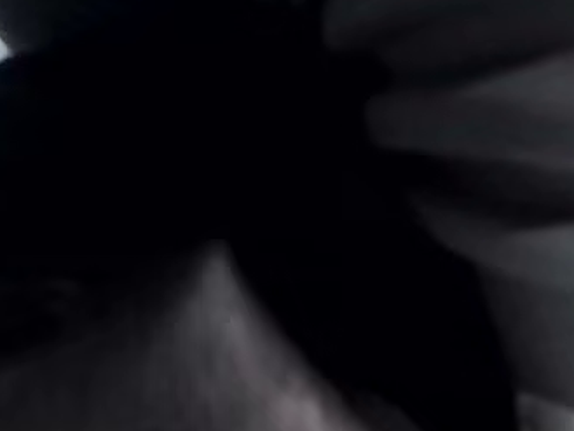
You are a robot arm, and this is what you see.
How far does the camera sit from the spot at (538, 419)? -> 7.2 cm
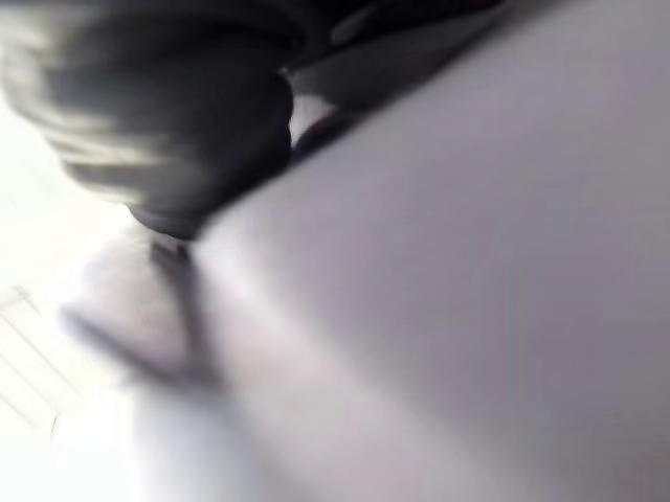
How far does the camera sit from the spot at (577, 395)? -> 6.4 cm
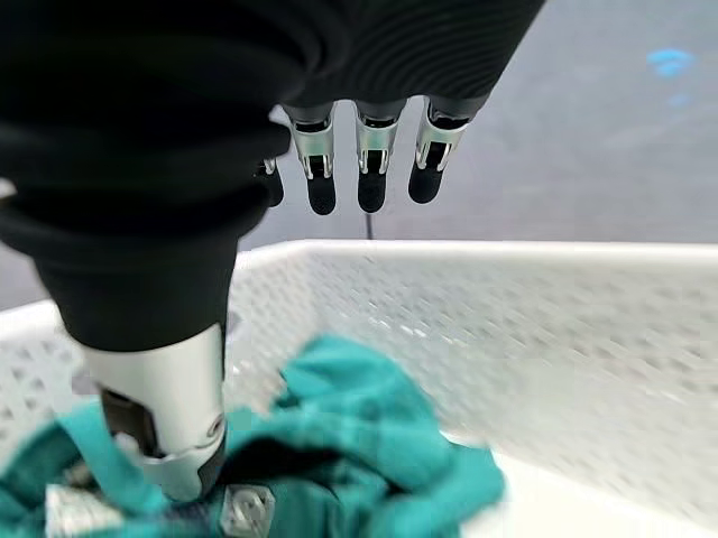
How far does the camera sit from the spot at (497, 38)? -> 6.5 cm
